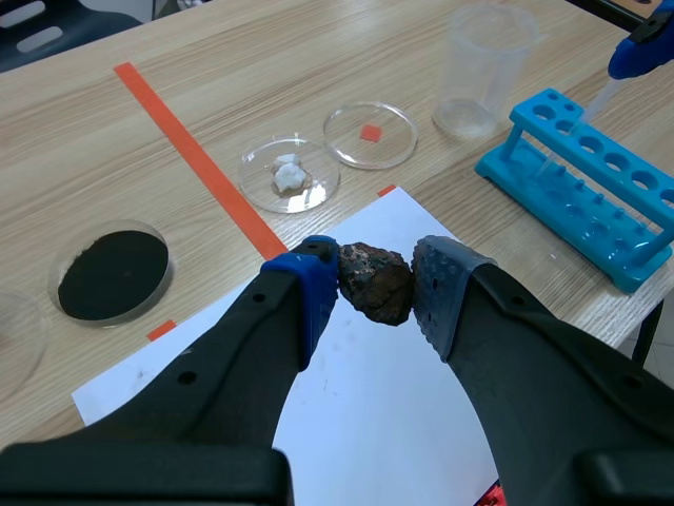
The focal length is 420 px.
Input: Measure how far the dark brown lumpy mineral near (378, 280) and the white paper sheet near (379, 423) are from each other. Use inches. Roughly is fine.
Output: 6
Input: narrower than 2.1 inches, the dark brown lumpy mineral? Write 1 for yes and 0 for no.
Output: 1
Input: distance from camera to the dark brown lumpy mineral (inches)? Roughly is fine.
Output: 5
